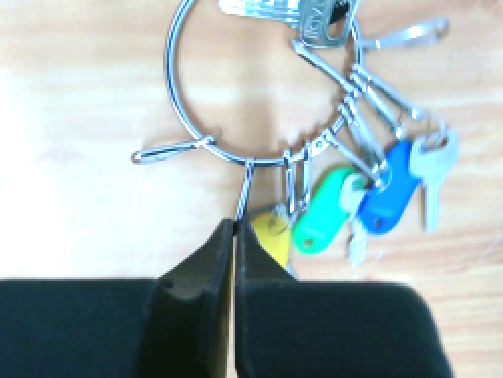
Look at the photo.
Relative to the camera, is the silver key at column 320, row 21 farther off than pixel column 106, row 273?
nope
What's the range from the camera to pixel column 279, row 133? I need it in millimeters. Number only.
144
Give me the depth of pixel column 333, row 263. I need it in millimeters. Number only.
168
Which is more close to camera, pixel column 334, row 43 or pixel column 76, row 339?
pixel column 76, row 339
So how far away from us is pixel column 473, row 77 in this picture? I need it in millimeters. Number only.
137
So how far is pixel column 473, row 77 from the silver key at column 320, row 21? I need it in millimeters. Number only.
74
